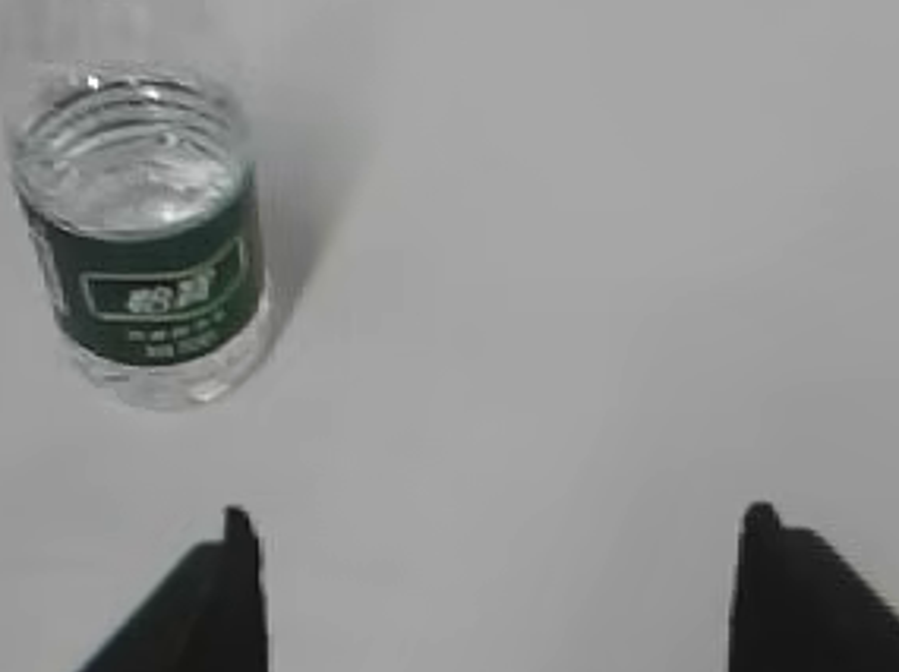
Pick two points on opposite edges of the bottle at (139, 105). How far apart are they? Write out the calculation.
Real size ≈ 5.4 cm
Edge pixels: (8, 132), (230, 87)
Size in the image = √((230 − 8)² + (132 − 87)²) = 227 px
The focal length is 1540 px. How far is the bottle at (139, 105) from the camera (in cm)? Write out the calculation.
Distance from the camera = focal length × real size / size in the image = 1540 × 5.4 / 227 = 36.6 cm
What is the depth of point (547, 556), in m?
0.421
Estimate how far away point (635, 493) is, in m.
0.435
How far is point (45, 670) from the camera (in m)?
0.390
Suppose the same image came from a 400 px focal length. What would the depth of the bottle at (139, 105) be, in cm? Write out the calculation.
Distance from the camera = focal length × real size / size in the image = 400 × 5.4 / 227 = 9.5 cm
